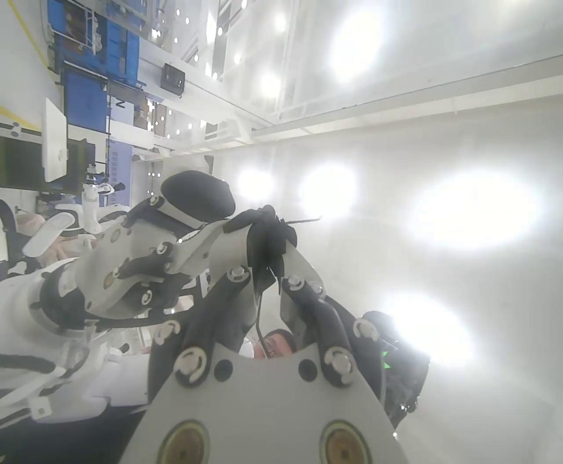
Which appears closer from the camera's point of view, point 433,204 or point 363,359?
point 363,359

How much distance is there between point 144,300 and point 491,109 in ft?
14.830

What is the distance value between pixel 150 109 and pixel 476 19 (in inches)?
284.87

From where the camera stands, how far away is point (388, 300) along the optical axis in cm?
358.7

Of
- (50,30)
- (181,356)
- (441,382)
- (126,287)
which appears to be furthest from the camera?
(50,30)

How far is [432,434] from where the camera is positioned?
9.262ft

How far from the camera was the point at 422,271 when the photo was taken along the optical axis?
127.91 inches

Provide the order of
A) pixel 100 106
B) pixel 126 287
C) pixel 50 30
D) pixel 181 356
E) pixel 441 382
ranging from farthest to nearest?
pixel 100 106 → pixel 50 30 → pixel 441 382 → pixel 126 287 → pixel 181 356

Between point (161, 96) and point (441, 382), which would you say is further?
point (161, 96)

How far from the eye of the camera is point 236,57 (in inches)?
226.38

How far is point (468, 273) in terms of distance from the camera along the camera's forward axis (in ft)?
9.236

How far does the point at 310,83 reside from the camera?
459.2cm

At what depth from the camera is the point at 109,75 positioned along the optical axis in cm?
431.1

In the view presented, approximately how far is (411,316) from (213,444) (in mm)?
4275

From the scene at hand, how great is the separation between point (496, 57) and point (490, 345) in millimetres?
3978

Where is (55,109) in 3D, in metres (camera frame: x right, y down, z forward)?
(-1.693, -0.953, 1.540)

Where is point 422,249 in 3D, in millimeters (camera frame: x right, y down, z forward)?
(2526, 315, 3267)

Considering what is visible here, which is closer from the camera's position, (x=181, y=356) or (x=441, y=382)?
(x=181, y=356)

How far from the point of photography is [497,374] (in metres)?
2.461

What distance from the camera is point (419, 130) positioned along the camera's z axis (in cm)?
336.5

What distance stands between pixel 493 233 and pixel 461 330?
1.418 meters

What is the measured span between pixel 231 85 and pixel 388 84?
14.217 feet

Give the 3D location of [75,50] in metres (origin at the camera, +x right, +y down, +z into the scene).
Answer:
(-3.862, -3.564, 3.876)
